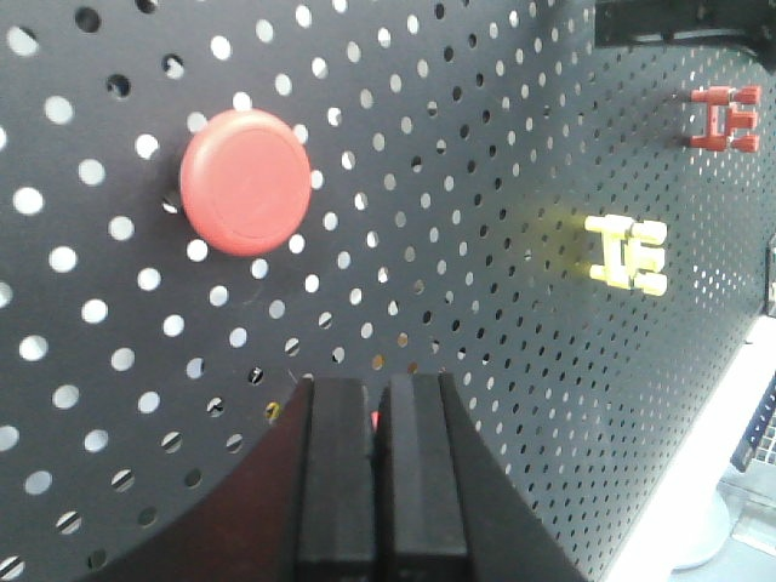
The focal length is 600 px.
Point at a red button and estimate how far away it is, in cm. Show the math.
Location: (246, 164)
Endpoints: (245, 112), (245, 255)
Size in the image = 255 - 112 = 143 px
True size: about 3.9 cm
Distance = focal length * true size / size in the image = 600 * 3.9 / 143 = 16.4 cm
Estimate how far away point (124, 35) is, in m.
0.157
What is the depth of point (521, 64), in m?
0.278
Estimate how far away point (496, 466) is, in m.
0.086
